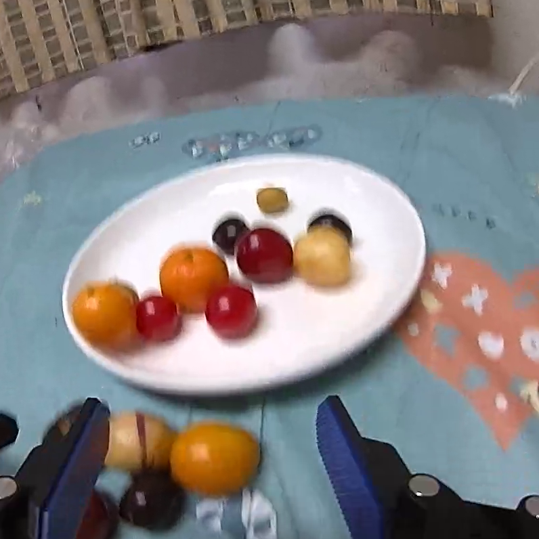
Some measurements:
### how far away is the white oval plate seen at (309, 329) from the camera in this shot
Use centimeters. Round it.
25 centimeters

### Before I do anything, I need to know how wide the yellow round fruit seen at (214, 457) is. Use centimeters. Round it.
4 centimeters

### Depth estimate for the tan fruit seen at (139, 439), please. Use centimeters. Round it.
18 centimeters

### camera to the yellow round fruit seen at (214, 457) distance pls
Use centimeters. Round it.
17 centimeters

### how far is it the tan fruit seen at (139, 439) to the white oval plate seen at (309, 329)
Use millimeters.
121 millimeters

